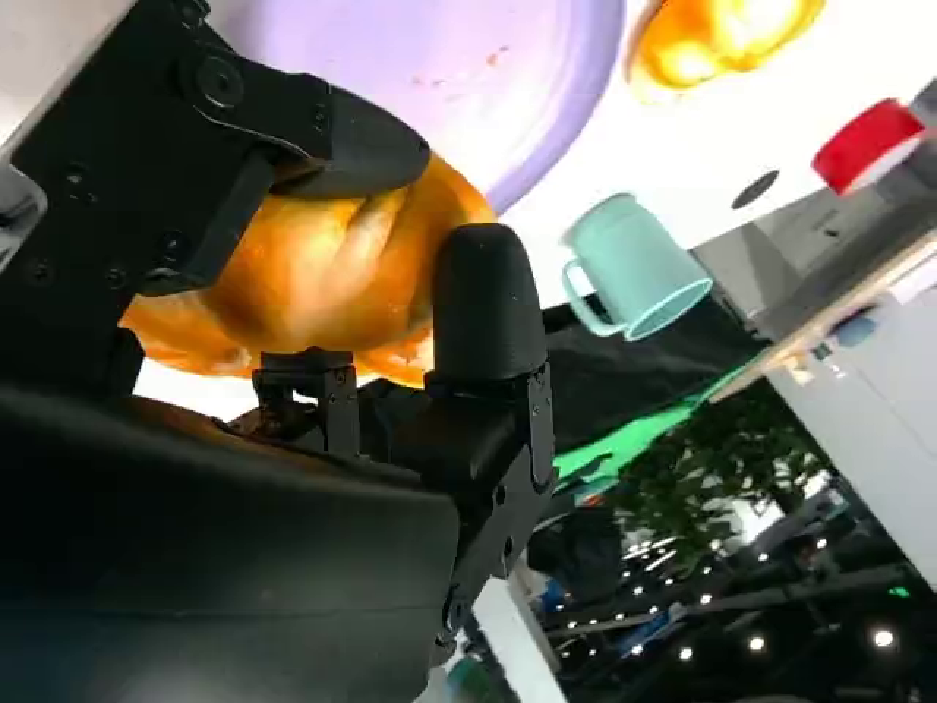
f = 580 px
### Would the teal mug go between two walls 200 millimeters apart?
Yes.

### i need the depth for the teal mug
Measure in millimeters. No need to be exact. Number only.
421

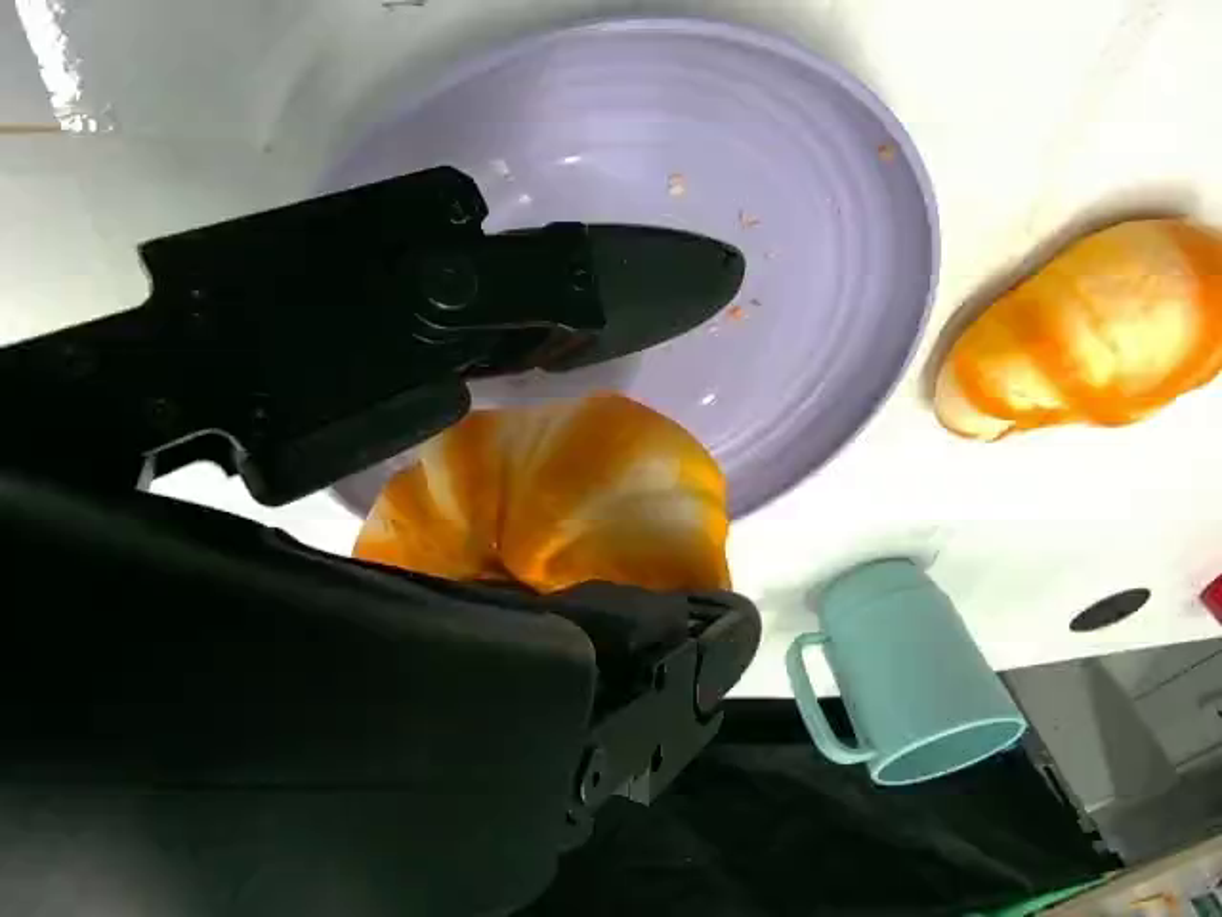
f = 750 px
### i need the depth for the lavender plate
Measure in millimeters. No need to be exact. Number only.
192

